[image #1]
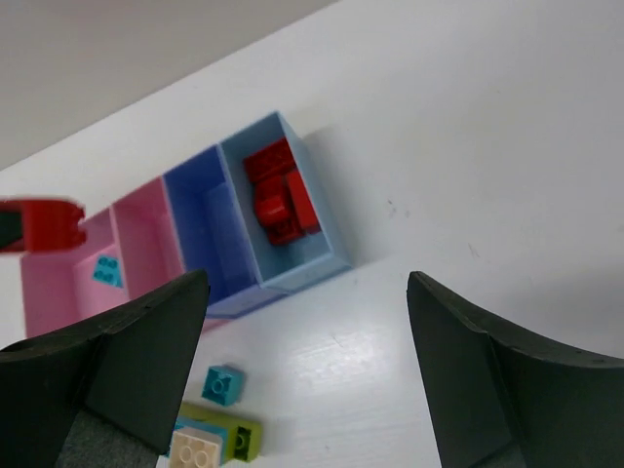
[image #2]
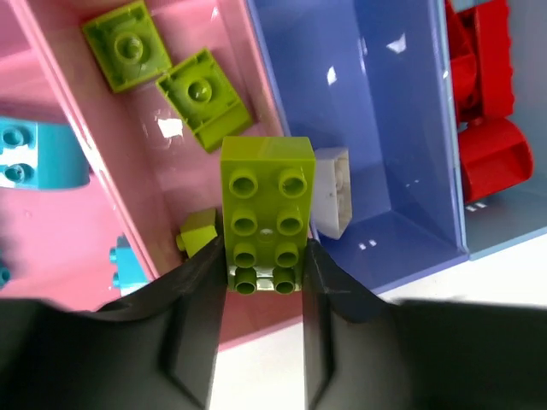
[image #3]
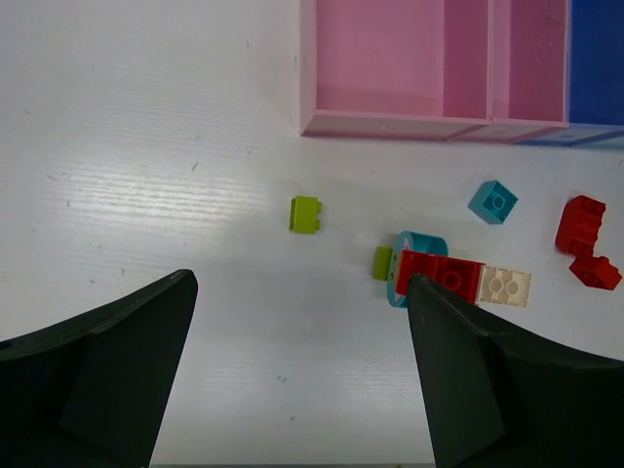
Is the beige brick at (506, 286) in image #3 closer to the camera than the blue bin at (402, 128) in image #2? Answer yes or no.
No.

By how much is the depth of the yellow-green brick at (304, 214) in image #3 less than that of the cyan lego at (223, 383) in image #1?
2.4 inches.

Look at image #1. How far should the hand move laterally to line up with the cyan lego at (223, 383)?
3.7 inches left.

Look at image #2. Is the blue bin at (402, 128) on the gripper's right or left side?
Right.

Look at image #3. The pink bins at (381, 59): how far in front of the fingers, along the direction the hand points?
Around 11.2 inches.

